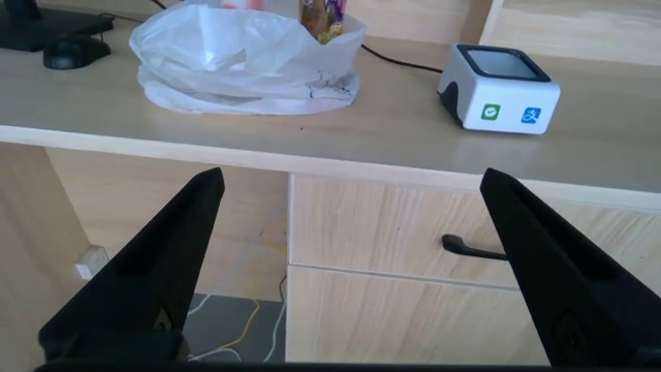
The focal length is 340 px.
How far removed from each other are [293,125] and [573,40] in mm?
682

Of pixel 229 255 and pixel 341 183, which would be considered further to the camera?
pixel 229 255

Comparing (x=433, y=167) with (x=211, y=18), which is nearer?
(x=211, y=18)

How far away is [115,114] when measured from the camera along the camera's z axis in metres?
0.34

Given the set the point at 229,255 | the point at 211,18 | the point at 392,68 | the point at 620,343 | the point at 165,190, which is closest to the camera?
the point at 620,343

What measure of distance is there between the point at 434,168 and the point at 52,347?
0.932 ft

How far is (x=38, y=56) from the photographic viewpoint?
0.46 metres

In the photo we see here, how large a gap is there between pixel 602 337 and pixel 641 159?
402mm

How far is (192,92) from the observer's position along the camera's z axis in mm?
335

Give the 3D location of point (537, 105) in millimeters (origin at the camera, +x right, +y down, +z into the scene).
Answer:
(219, -96, 359)

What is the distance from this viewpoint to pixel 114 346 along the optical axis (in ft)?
0.21

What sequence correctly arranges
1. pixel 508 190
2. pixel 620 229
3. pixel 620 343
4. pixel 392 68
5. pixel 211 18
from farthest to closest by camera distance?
pixel 392 68 → pixel 620 229 → pixel 211 18 → pixel 508 190 → pixel 620 343

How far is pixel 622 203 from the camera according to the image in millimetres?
310

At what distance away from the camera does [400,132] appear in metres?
0.36

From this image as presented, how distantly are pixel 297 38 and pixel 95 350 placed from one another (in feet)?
0.92

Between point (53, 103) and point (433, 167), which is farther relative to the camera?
point (53, 103)

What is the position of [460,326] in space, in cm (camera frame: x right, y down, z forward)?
(17.1, 17.5, 45.3)

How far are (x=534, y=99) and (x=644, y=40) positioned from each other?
57.5 centimetres

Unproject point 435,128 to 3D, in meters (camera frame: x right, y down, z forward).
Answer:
(0.114, -0.074, 0.372)

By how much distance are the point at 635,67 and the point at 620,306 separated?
0.88 metres

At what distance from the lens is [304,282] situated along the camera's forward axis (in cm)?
41.9

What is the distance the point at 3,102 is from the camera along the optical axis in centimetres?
33.9

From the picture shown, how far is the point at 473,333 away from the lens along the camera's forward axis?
1.513 feet
